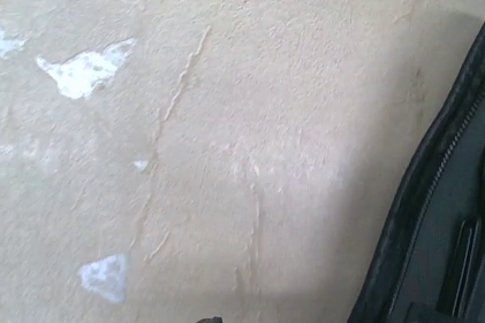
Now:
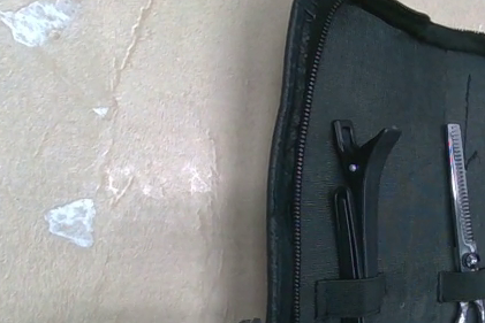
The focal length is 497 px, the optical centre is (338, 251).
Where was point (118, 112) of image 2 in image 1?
[158, 164]
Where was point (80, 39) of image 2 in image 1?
[124, 89]
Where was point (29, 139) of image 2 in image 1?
[67, 193]
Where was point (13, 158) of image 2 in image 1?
[51, 211]
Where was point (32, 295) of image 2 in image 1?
out of view
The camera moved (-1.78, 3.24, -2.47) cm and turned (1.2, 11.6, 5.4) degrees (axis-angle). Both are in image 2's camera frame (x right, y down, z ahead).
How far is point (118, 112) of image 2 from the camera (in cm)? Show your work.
Same point in image 1: (158, 164)
Lens distortion: small
With the camera's turn undone = (158, 164) rotated by (-1.2, -11.6, -5.4) degrees = (26, 190)
Shift in x = 26 − 118 = -92 px
Pixels from centre = 26 − 338 = -312 px
Depth = (focal length × move right − pixels from centre × move ahead) ÷ shift = (497 × (-1.78) − (-312) × (-2.47)) ÷ (-92) = (-884.66 − 770.64) ÷ (-92) = -1655.3 ÷ (-92) = 18.0 cm
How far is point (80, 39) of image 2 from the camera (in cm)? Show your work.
Same point in image 1: (124, 89)
Lens distortion: small
With the camera's turn undone = (124, 89) rotated by (-1.2, -11.6, -5.4) degrees = (-23, 110)
Shift in x = -23 − 80 = -103 px
Pixels from centre = -23 − 338 = -361 px
Depth = (focal length × move right − pixels from centre × move ahead) ÷ shift = (497 × (-1.78) − (-361) × (-2.47)) ÷ (-103) = (-884.66 − 891.67) ÷ (-103) = -1776.33 ÷ (-103) = 17.2 cm
